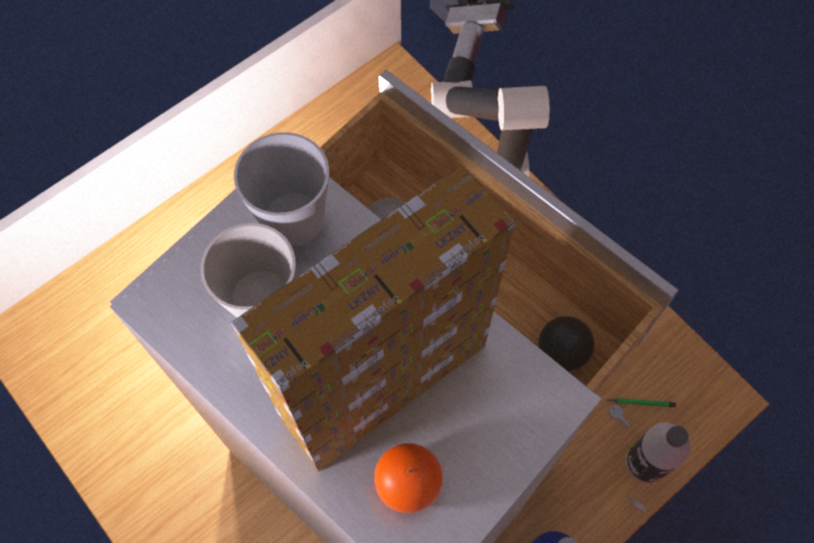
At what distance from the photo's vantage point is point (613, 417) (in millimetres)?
1554

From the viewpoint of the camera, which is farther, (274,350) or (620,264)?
(620,264)

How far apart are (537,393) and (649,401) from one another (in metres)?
0.746

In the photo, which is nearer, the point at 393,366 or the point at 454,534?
the point at 393,366

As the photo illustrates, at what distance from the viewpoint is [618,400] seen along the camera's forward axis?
61.46 inches

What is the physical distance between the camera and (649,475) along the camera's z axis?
145.7 centimetres

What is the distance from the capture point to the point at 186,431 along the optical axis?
1.550m

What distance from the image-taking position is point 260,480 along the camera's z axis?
1505 millimetres

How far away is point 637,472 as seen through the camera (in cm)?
148.1

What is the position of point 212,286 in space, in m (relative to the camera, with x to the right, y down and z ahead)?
(-0.185, 0.014, 0.859)

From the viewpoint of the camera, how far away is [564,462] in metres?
1.528

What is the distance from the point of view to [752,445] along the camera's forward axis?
88.83 inches

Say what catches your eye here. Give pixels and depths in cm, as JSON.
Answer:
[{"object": "key", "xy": [617, 414], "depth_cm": 155.7}, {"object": "cup", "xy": [285, 184], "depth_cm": 95.1}]

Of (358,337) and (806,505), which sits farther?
(806,505)

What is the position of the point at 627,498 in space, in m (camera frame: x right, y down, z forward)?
(0.366, 0.376, 1.498)

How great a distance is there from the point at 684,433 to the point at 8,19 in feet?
7.904

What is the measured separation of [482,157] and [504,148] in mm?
434

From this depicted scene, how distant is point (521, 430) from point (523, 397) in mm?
33
